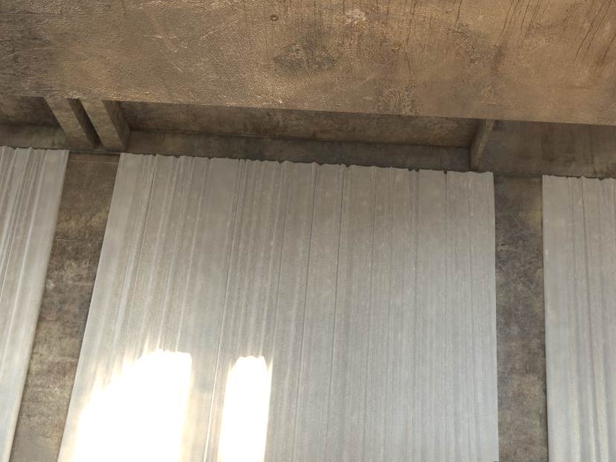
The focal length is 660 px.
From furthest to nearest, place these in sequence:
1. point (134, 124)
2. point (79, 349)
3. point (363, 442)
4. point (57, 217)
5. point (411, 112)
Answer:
1. point (134, 124)
2. point (57, 217)
3. point (79, 349)
4. point (363, 442)
5. point (411, 112)

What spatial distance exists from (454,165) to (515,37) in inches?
401

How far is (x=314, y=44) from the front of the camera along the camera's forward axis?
13.9 feet

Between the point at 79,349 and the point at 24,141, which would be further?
the point at 24,141

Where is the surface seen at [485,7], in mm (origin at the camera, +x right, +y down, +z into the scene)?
(980, -1213, 3887)

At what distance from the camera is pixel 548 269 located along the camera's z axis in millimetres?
12718

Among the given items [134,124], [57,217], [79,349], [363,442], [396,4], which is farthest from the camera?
[134,124]

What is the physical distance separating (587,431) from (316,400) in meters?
4.82

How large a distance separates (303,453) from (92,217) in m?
6.48

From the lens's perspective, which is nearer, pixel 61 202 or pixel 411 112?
pixel 411 112

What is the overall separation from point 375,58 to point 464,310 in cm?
882

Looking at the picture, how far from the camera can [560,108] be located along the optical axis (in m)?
4.55

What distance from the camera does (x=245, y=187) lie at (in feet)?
45.1

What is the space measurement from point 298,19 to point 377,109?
92cm

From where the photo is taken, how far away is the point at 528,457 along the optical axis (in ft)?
36.7

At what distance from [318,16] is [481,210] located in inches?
393

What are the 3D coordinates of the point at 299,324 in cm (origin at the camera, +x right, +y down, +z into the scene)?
(-16, 175, 1232)

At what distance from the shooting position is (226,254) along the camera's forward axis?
13.0 metres

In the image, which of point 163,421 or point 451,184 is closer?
point 163,421

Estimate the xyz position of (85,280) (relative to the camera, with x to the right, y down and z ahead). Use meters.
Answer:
(-4.36, 0.96, 12.99)

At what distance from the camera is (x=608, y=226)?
13102 millimetres

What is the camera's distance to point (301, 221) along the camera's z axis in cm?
1333

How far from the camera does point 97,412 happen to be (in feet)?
38.1
